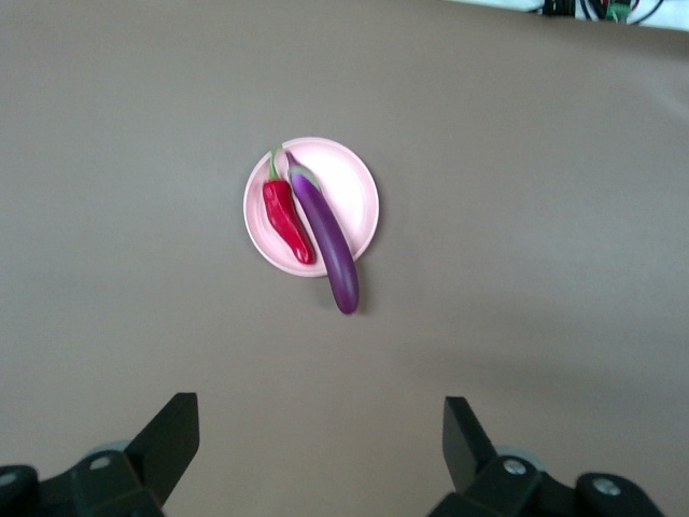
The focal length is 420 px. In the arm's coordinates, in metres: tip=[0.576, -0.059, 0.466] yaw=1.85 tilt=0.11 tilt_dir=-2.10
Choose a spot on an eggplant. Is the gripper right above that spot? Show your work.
Eggplant: pixel (331, 241)
Spot straight below the gripper: (366, 302)
Error right in the image: about -0.044 m
Error up in the image: about 0.090 m
Image right, in the arm's axes = (cos(yaw), sin(yaw)) = (cos(1.85), sin(1.85)) = (-0.276, 0.961)
Image up, in the arm's axes = (-sin(yaw), cos(yaw)) = (-0.961, -0.276)
Move = error right * image right + error up * image up = -0.044 * (-0.276, 0.961) + 0.090 * (-0.961, -0.276) = (-0.074, -0.067) m
Target = tip + move = (0.576, -0.059) + (-0.074, -0.067) = (0.502, -0.126) m
Distance to move = sqrt((-0.074)^2 + (-0.067)^2) = 0.100 m
Lined up (within 0.02 m)? 0.100 >= 0.02, so no
